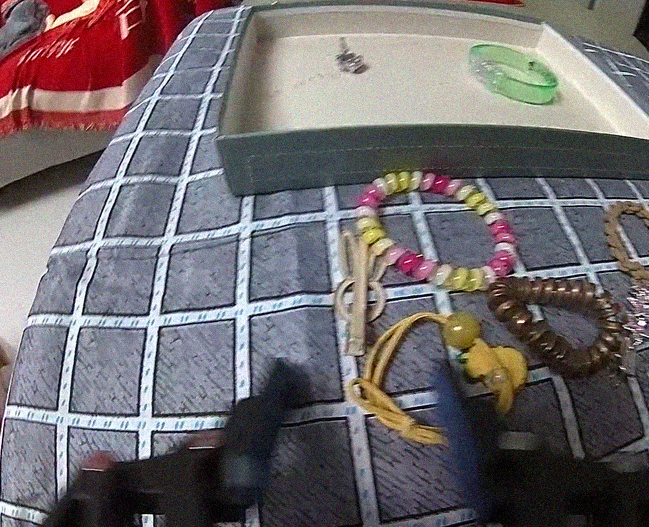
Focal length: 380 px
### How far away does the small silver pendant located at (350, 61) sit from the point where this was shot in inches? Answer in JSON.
{"result_in": 9.9}

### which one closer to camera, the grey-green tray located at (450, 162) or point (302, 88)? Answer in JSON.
{"result": "grey-green tray located at (450, 162)"}

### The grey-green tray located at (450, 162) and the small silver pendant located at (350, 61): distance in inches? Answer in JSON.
{"result_in": 5.3}

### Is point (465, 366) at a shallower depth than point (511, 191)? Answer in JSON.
{"result": true}

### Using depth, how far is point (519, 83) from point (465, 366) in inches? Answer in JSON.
{"result_in": 8.1}

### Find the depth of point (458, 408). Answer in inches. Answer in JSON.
{"result_in": 3.5}

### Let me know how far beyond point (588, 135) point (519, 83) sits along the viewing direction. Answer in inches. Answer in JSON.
{"result_in": 2.4}

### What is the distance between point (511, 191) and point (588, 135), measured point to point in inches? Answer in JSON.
{"result_in": 2.2}

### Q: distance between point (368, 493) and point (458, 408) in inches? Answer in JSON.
{"result_in": 1.7}

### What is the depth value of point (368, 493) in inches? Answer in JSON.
{"result_in": 4.1}

